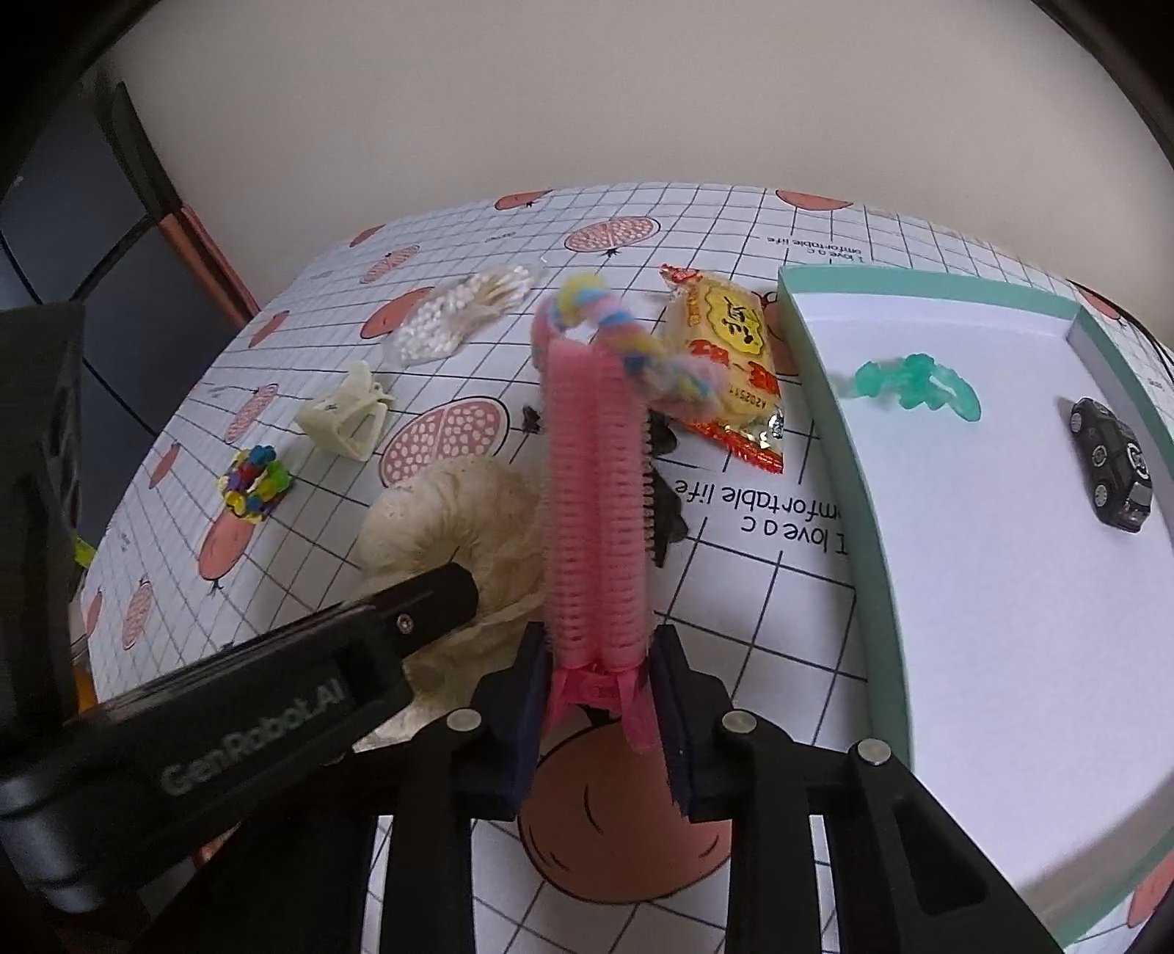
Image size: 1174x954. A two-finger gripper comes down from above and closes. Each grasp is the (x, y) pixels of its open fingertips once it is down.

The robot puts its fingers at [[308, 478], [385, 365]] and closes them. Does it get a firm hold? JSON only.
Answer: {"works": true}

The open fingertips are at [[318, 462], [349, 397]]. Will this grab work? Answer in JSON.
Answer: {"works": true}

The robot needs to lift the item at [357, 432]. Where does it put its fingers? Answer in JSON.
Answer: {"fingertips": [[310, 465], [398, 376]]}

